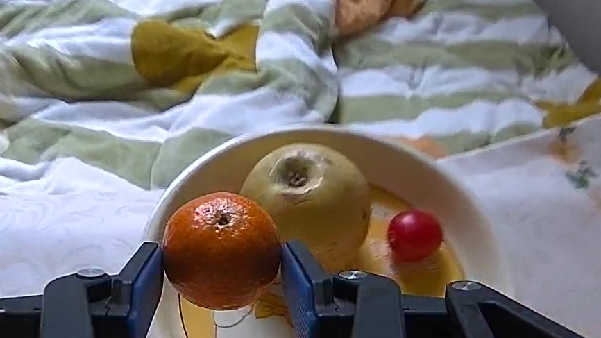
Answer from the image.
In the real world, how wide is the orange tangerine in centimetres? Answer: My estimate is 3.2 cm.
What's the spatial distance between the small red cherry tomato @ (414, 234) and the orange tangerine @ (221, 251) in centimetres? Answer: Best guess: 17.5 cm.
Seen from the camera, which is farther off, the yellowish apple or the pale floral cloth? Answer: The pale floral cloth lies farther out.
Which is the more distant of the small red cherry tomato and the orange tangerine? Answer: Farther: the small red cherry tomato
